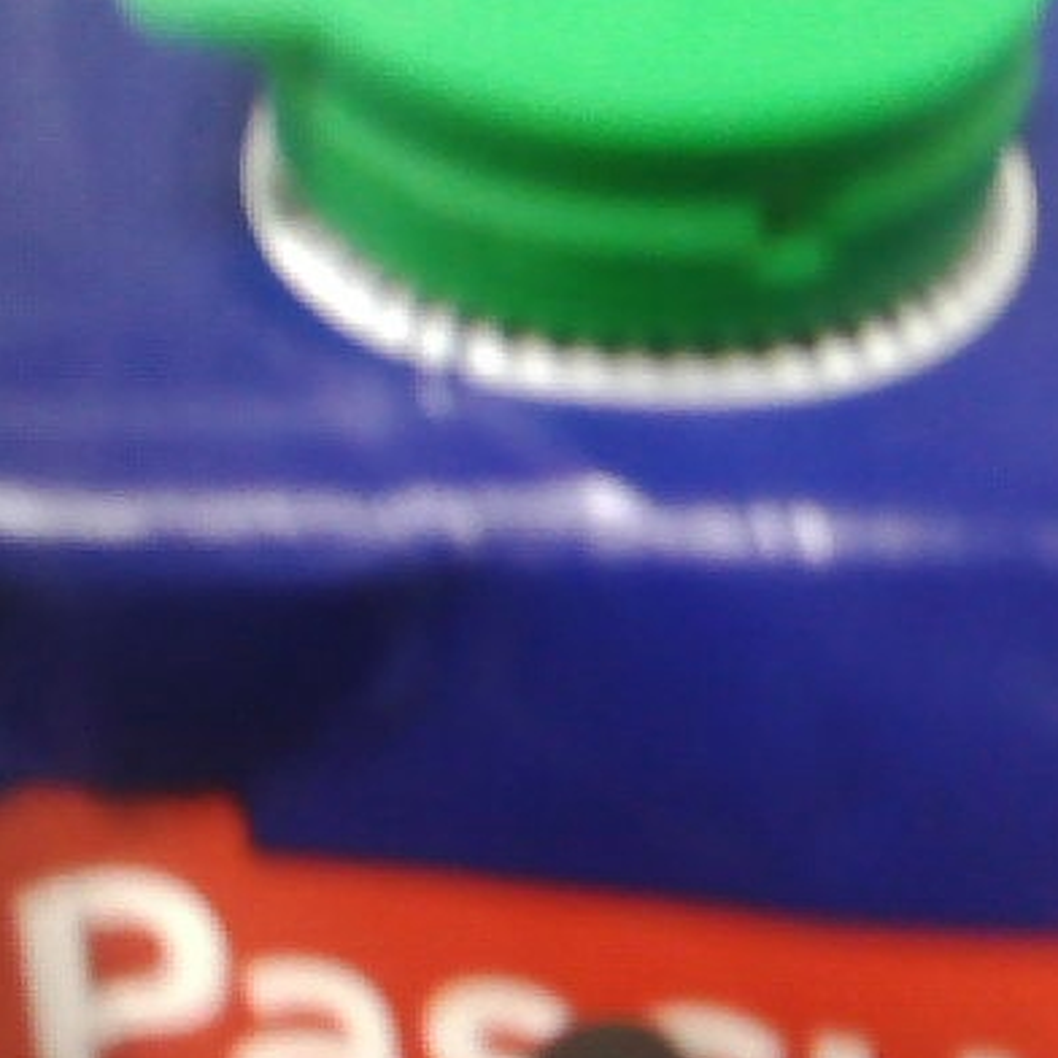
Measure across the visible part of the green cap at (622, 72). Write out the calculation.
Actual size ≈ 3.3 cm
Opposite edges: (268, 72), (1032, 72)
Size in pixels = 1032 − 268 = 764 px
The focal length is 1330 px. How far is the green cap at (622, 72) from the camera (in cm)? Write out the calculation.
Depth = focal length × actual size / size in pixels = 1330 × 3.3 / 764 = 5.7 cm
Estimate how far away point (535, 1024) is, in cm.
5.5
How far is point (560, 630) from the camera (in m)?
0.05
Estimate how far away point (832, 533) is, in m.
0.05
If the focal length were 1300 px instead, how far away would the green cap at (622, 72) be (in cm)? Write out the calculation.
Depth = focal length × actual size / size in pixels = 1300 × 3.3 / 764 = 5.6 cm
